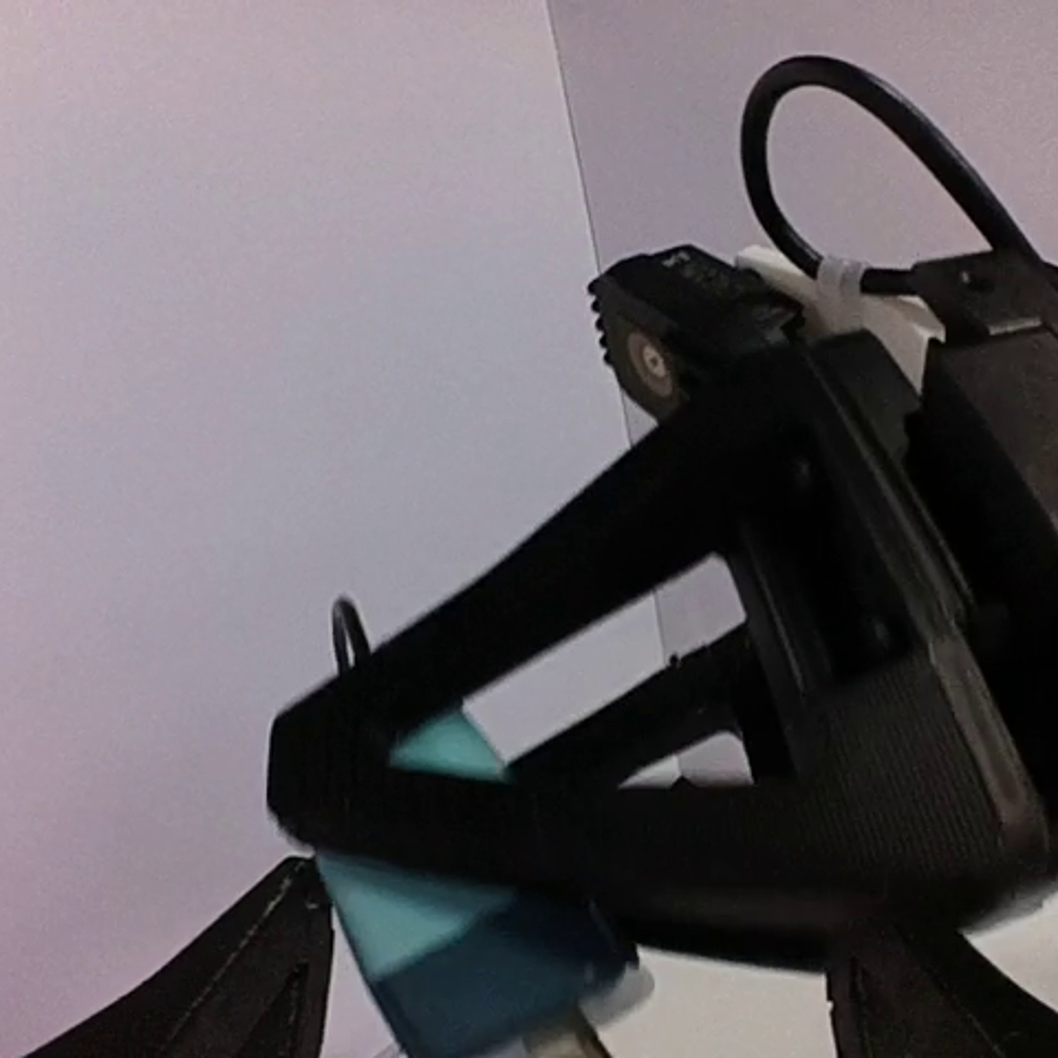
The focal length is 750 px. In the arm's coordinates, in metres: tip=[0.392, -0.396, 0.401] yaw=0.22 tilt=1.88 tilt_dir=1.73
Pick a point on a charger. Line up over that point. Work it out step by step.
Charger: at (474, 955)
Going straight down, the gripper lands at: (578, 903)
Gap right in the picture ≈ -0.009 m
Gap up in the picture ≈ -0.022 m
Picture right, in the arm's axes = (cos(yaw), sin(yaw)) = (cos(0.22), sin(0.22)) = (0.976, 0.218)
Picture up, in the arm's axes = (-sin(yaw), cos(yaw)) = (-0.218, 0.976)
Move = gap right × picture right + gap up × picture up = -0.009 × (0.976, 0.218) + (-0.022) × (-0.218, 0.976) = (-0.004, -0.023) m
New position = tip + move = (0.392, -0.396) + (-0.004, -0.023) = (0.388, -0.419) m
Length of the move = √((-0.004)² + (-0.023)²) = 0.023 m
Lined up to begin with (within 0.02 m)? 0.023 ≥ 0.02, so no
